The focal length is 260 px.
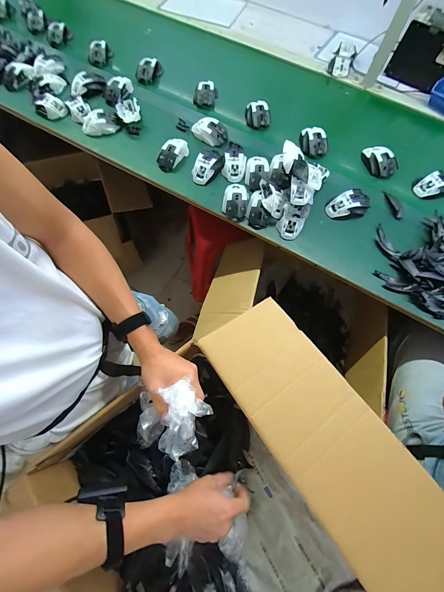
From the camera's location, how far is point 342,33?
1.097 meters

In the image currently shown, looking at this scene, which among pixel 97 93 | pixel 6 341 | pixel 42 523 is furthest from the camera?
pixel 97 93

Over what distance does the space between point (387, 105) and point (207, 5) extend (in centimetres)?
89.9

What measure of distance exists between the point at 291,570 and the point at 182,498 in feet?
0.842

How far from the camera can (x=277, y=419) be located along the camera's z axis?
1.368ft

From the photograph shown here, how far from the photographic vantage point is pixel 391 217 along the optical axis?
0.722 meters

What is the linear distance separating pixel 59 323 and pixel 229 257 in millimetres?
692

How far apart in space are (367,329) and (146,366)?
2.429 feet

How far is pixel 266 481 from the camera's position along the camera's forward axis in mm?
496

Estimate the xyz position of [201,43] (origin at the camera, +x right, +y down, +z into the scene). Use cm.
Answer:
(-8.0, -99.7, 104.6)

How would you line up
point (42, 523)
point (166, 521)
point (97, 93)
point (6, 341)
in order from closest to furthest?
point (6, 341)
point (42, 523)
point (166, 521)
point (97, 93)

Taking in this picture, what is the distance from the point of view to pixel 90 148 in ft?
2.659

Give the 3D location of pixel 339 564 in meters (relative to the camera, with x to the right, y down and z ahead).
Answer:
(0.196, 0.446, 0.435)

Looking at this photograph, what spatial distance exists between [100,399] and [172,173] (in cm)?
62.8

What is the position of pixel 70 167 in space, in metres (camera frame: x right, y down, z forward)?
(-0.737, -0.627, 1.277)

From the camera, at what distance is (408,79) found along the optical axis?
0.987m

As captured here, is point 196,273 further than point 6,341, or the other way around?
point 196,273

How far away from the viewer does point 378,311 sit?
2.718 feet

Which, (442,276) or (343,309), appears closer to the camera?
(442,276)

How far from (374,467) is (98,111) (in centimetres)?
108.9

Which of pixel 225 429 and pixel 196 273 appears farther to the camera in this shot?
pixel 196 273

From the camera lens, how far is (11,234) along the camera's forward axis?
0.265 m

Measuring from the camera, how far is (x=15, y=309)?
0.898 feet
